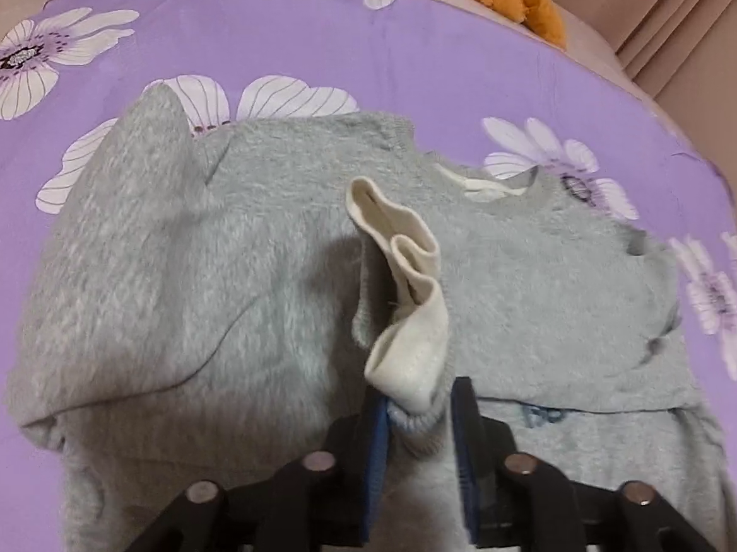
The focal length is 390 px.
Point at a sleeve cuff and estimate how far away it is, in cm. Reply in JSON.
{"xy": [403, 359], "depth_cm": 9.5}
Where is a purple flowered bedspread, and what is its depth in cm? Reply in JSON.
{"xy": [359, 45], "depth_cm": 35.5}
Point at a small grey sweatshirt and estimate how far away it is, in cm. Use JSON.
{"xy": [221, 290], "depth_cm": 13.4}
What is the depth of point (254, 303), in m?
0.138
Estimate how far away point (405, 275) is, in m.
0.098
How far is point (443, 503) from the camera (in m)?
0.142
